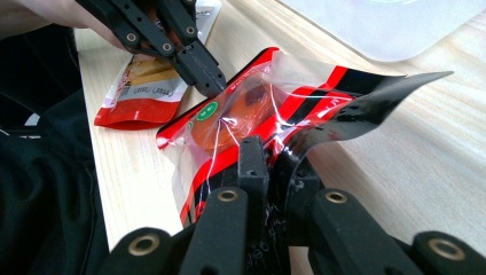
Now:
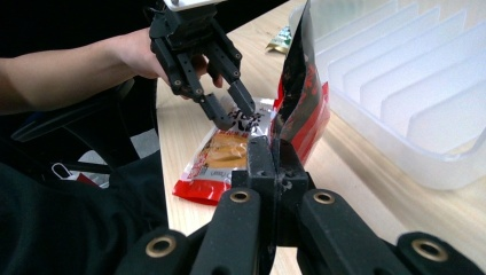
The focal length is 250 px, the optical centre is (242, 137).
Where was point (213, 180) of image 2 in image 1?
[137, 98]
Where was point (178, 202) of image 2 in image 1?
[104, 133]
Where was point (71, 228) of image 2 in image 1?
out of view
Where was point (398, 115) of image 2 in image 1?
out of view
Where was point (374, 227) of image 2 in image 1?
hidden
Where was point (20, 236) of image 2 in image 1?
out of view
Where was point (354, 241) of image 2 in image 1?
on the gripper
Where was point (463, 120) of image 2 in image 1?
out of view
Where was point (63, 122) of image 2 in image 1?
out of view
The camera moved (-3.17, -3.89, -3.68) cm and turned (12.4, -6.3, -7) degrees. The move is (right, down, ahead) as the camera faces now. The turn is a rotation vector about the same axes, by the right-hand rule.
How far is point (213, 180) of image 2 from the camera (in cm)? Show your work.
In image 1: (137, 98)
Lens distortion: small
Corrected for the turn = (137, 98) rotated by (-12.4, 6.3, 7) degrees = (171, 143)
Shift in x = 171 - 213 = -42 px
Pixels from centre = 171 - 242 = -71 px
Depth = (focal length * move right - pixels from centre * move ahead) / shift = (250 * (-3.17) - (-71) * (-3.68)) / (-42) = (-792.5 - 261.28) / (-42) = -1053.78 / (-42) = 25.1 cm
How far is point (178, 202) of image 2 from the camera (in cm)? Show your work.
In image 1: (104, 133)
Lens distortion: small
Corrected for the turn = (104, 133) rotated by (-12.4, 6.3, 7) degrees = (135, 172)
Shift in x = 135 - 178 = -43 px
Pixels from centre = 135 - 242 = -107 px
Depth = (focal length * move right - pixels from centre * move ahead) / shift = (250 * (-3.17) - (-107) * (-3.68)) / (-43) = (-792.5 - 393.76) / (-43) = -1186.26 / (-43) = 27.6 cm
